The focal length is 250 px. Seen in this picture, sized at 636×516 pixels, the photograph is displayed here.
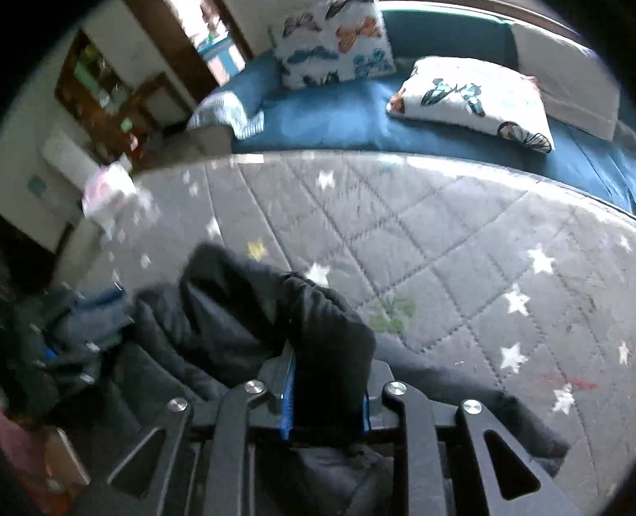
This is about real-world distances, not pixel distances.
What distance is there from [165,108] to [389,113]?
2.516 meters

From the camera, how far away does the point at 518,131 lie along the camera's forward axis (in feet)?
1.932

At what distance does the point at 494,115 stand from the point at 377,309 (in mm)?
909

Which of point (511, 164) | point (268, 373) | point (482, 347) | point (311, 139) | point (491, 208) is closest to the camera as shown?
point (268, 373)

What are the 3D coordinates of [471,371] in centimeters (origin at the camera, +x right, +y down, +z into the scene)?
(9.1, 6.6, 11.9)

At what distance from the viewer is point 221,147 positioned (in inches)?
42.19

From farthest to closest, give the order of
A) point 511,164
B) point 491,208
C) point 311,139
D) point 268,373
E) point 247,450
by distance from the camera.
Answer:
point 311,139, point 511,164, point 491,208, point 268,373, point 247,450

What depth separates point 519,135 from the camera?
1.948 ft

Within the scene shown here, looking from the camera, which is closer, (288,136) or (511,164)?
(511,164)

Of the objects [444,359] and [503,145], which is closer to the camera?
[444,359]

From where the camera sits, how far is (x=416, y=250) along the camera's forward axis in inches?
6.73

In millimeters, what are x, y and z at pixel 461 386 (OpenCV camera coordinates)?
(81, 71, 112)

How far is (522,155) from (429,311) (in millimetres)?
896

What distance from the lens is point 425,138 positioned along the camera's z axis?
77.2 cm

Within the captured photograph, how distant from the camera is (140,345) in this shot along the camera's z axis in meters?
0.167

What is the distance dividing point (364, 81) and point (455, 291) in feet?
4.480

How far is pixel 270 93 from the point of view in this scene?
1.246m

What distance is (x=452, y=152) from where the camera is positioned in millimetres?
714

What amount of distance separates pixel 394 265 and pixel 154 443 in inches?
6.54

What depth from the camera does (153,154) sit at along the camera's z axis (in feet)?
7.531

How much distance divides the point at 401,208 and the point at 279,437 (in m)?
0.182

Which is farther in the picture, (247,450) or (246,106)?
(246,106)

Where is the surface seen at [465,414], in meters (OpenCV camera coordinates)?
(0.045, 0.047, 0.057)
